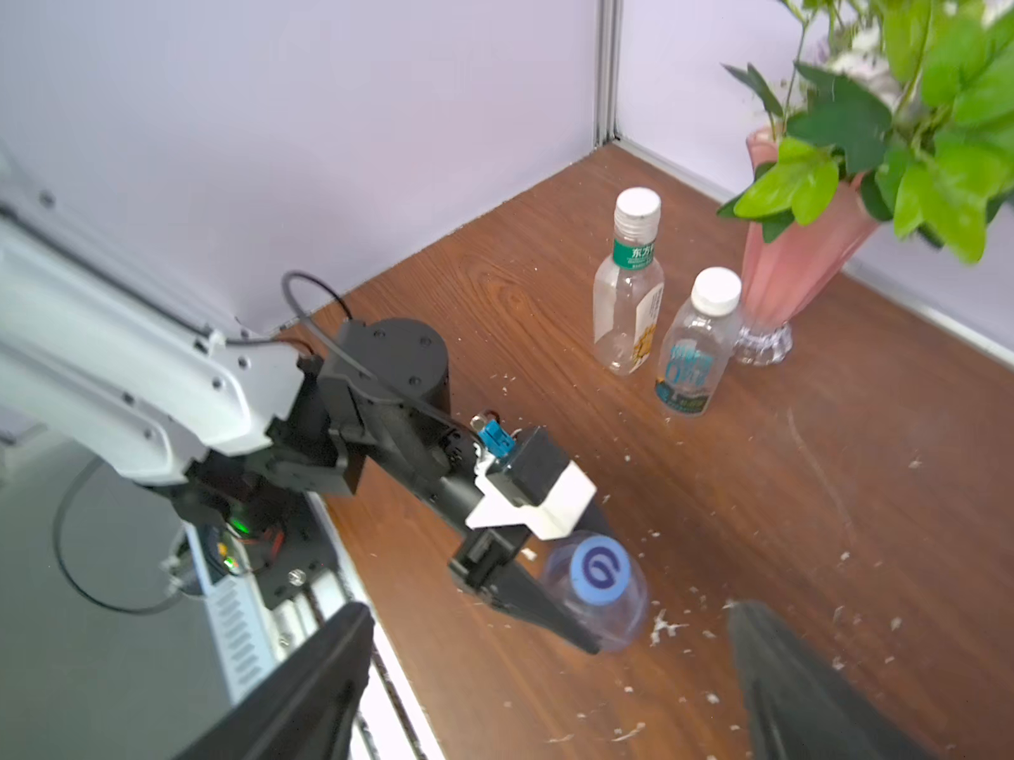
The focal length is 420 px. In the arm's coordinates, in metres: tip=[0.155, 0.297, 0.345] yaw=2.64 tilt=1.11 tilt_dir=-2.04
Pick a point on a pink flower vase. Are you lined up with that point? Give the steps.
Pink flower vase: at (789, 267)
Where the gripper would land if lowered straight down: (560, 701)
Offset right in the picture ≈ 0.225 m
Offset up in the picture ≈ 0.309 m
Picture right, in the arm's axes = (cos(yaw), sin(yaw)) = (cos(2.64), sin(2.64)) = (-0.877, 0.481)
Picture up, in the arm's axes = (-sin(yaw), cos(yaw)) = (-0.481, -0.877)
Move = offset right * picture right + offset up * picture up = 0.225 * (-0.877, 0.481) + 0.309 * (-0.481, -0.877) = (-0.346, -0.163) m
Goal = tip + move = (0.155, 0.297) + (-0.346, -0.163) = (-0.191, 0.134) m
Length of the move = sqrt((-0.346)^2 + (-0.163)^2) = 0.382 m
Lined up (within 0.02 m)? 0.382 >= 0.02, so no
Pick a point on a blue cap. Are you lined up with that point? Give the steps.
Blue cap: at (599, 560)
Where the gripper would land if lowered straight down: (560, 701)
Offset right in the picture ≈ 0.026 m
Offset up in the picture ≈ 0.053 m
Picture right, in the arm's axes = (cos(yaw), sin(yaw)) = (cos(2.64), sin(2.64)) = (-0.877, 0.481)
Picture up, in the arm's axes = (-sin(yaw), cos(yaw)) = (-0.481, -0.877)
Move = offset right * picture right + offset up * picture up = 0.026 * (-0.877, 0.481) + 0.053 * (-0.481, -0.877) = (-0.048, -0.034) m
Goal = tip + move = (0.155, 0.297) + (-0.048, -0.034) = (0.107, 0.263) m
Length of the move = sqrt((-0.048)^2 + (-0.034)^2) = 0.059 m
Lined up (within 0.02 m)? 0.059 >= 0.02, so no
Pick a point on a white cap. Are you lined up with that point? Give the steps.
White cap: at (717, 283)
Where the gripper would land if lowered straight down: (560, 701)
Offset right in the picture ≈ 0.152 m
Offset up in the picture ≈ 0.285 m
Picture right, in the arm's axes = (cos(yaw), sin(yaw)) = (cos(2.64), sin(2.64)) = (-0.877, 0.481)
Picture up, in the arm's axes = (-sin(yaw), cos(yaw)) = (-0.481, -0.877)
Move = offset right * picture right + offset up * picture up = 0.152 * (-0.877, 0.481) + 0.285 * (-0.481, -0.877) = (-0.270, -0.177) m
Goal = tip + move = (0.155, 0.297) + (-0.270, -0.177) = (-0.115, 0.120) m
Length of the move = sqrt((-0.270)^2 + (-0.177)^2) = 0.323 m
Lined up (within 0.02 m)? 0.323 >= 0.02, so no
